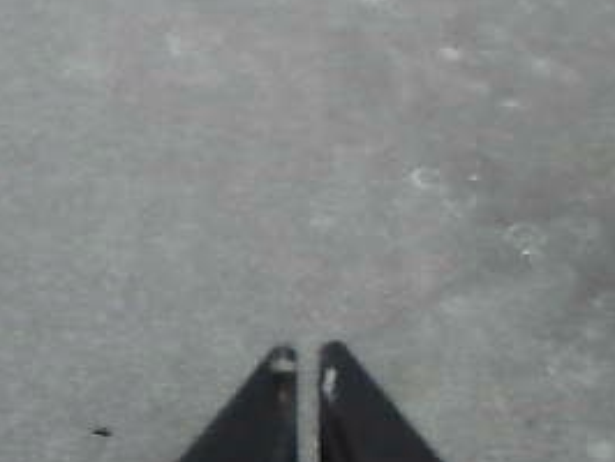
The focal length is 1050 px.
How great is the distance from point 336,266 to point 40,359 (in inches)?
3.64

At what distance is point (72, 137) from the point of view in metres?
0.356

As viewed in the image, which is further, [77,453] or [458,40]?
[458,40]

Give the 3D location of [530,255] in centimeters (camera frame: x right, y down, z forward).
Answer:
(7.2, 0.8, 34.1)

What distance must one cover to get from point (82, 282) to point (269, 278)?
54 mm

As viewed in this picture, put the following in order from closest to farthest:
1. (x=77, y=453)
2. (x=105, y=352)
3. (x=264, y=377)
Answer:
(x=264, y=377), (x=77, y=453), (x=105, y=352)

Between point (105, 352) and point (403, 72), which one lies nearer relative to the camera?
point (105, 352)

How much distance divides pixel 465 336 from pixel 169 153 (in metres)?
0.119

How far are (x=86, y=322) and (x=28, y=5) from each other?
184 millimetres

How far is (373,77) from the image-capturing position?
0.415 metres

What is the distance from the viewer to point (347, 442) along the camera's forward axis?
9.9 centimetres

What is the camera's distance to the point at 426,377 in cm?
29.3

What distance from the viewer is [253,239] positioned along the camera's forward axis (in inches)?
12.88

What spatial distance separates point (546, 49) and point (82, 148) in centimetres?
21.6

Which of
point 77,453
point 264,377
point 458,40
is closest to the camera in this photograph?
point 264,377

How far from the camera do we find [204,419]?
0.887 ft

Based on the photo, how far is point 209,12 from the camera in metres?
0.440

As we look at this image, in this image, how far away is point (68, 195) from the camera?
332mm

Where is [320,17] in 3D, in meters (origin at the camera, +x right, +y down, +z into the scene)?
(0.006, -0.093, 0.450)

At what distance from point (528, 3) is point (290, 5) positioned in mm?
119

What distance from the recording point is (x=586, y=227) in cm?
35.8

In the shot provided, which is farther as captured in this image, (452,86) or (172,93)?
(452,86)

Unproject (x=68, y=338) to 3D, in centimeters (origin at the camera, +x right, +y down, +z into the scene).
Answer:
(-6.4, 2.8, 28.5)
